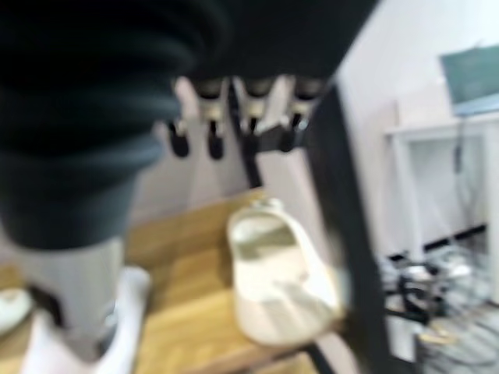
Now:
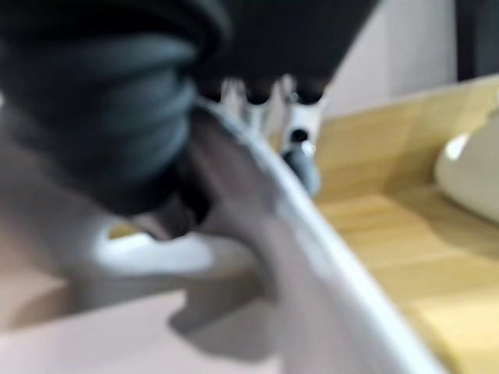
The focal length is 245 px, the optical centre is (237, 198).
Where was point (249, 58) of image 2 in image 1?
on the gripper
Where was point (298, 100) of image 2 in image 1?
on the gripper
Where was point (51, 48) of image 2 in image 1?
on the gripper
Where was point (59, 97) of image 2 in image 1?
on the gripper
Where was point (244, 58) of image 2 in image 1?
on the gripper
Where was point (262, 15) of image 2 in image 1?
on the gripper
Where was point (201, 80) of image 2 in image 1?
on the gripper
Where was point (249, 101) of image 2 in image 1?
on the gripper
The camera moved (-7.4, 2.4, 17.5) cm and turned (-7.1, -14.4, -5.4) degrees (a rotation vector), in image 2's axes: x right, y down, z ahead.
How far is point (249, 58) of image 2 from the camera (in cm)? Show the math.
Same point in image 1: it moves with the camera, so can't triangulate
Depth ~ 7.0 cm
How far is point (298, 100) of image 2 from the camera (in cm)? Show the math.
Same point in image 1: it moves with the camera, so can't triangulate
Depth ~ 11.2 cm
